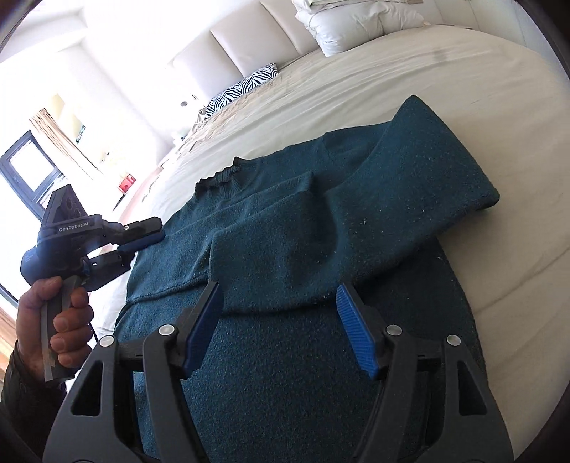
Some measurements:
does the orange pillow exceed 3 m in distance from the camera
No orange pillow in view, so I can't say.

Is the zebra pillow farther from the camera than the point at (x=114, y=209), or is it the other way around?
the point at (x=114, y=209)

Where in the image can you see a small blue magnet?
I'd need a view that shows the small blue magnet, and this one doesn't.

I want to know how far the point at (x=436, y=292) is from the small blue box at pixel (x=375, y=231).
I don't see any small blue box in this image.

